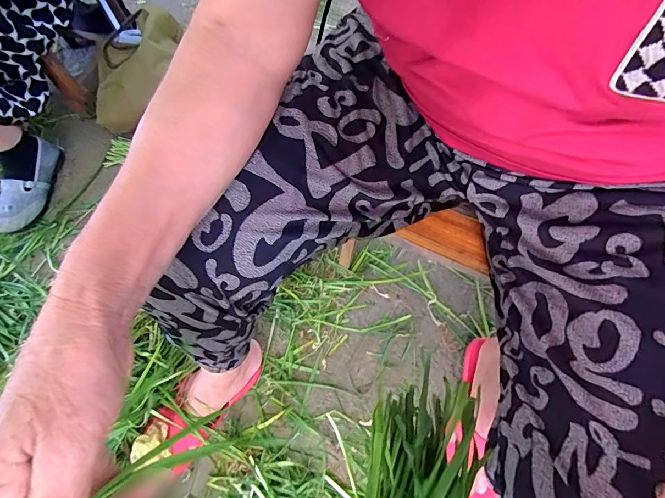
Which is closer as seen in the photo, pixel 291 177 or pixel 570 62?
pixel 570 62

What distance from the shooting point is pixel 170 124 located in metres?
0.24

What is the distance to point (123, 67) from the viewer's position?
77.7cm

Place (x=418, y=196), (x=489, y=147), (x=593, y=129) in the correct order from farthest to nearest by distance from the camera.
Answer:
(x=418, y=196) → (x=489, y=147) → (x=593, y=129)

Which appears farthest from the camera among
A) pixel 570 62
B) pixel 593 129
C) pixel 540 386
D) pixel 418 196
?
pixel 418 196

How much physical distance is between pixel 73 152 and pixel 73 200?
5.20 inches

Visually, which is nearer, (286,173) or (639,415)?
(639,415)

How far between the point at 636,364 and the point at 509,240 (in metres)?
0.13

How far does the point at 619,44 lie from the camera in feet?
0.61

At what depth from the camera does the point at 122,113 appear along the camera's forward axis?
814 mm

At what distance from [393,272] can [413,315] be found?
87 millimetres

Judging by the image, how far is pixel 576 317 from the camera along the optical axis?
271 mm

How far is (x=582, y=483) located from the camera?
0.747ft

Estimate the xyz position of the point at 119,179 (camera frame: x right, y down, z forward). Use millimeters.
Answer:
(-132, -43, 223)

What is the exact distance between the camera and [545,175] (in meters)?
0.30

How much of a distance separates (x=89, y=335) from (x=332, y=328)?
543 millimetres

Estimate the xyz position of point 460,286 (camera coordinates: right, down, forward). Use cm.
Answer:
(23.6, 6.6, 73.6)

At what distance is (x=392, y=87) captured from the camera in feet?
1.09

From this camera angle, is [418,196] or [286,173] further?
[418,196]

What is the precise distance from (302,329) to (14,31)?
756 millimetres

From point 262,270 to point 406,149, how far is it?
0.556 feet

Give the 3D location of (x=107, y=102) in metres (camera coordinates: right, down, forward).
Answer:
(-0.519, -0.339, 0.811)

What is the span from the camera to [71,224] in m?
0.79
